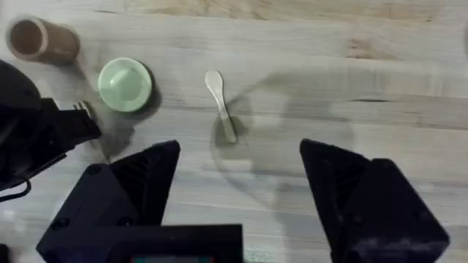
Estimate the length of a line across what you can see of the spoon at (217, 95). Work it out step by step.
Real size ≈ 10.9 cm
Edge pixels: (211, 70), (229, 141)
Size in pixels = √((229 - 211)² + (141 - 70)²) = 73 px
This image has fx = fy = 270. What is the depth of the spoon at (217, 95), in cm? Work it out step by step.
Depth = focal length · real size / size in pixels = 270 · 10.9 / 73 = 40.3 cm
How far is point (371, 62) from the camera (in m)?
0.380
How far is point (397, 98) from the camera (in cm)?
38.4
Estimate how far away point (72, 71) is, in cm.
40.4
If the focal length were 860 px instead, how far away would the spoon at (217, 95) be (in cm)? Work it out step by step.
Depth = focal length · real size / size in pixels = 860 · 10.9 / 73 = 128.4 cm
